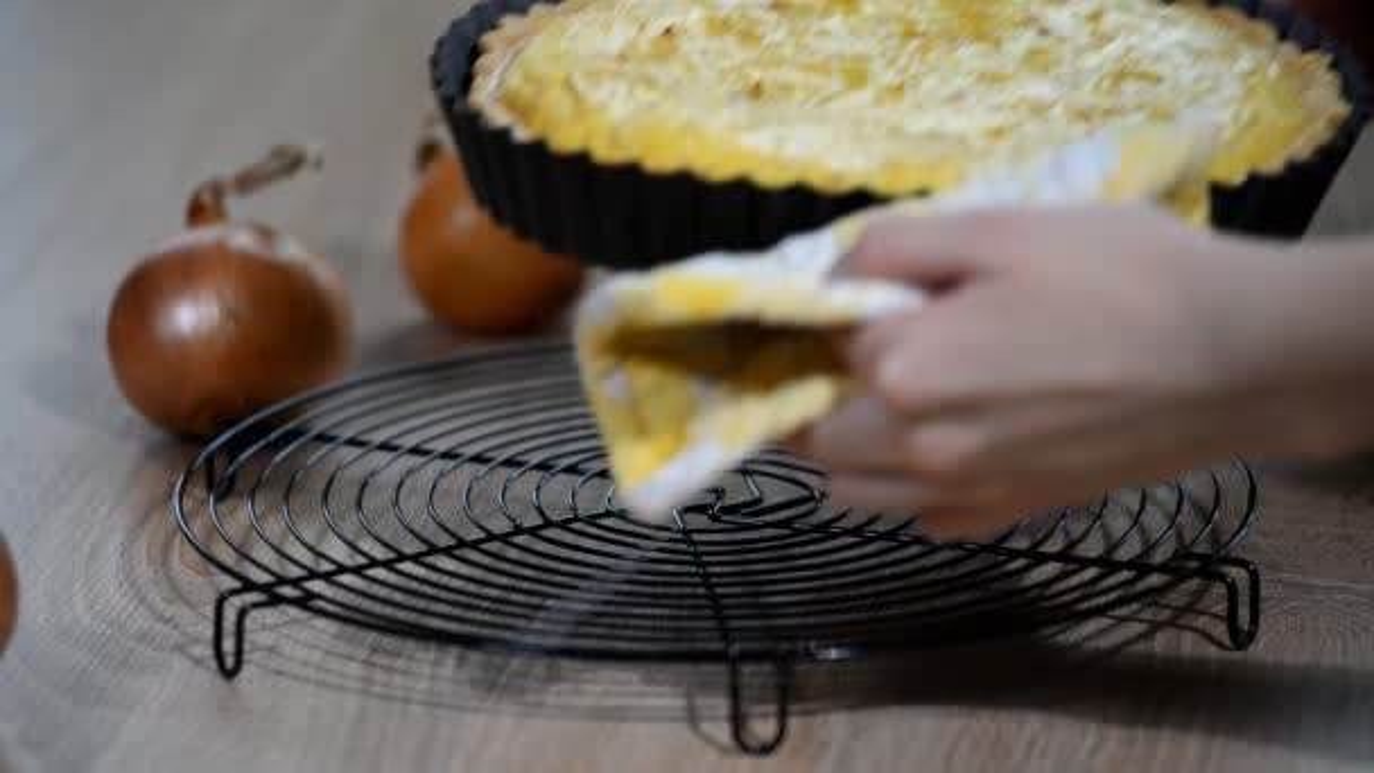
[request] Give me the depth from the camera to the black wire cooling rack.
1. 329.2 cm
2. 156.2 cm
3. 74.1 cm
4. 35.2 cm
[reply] 3
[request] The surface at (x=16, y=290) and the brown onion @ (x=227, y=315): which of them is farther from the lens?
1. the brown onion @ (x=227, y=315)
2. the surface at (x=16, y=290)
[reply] 2
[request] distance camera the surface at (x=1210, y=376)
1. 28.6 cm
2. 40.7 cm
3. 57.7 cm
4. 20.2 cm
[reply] 3
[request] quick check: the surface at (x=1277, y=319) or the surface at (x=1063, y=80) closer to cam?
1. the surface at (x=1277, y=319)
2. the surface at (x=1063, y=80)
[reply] 1
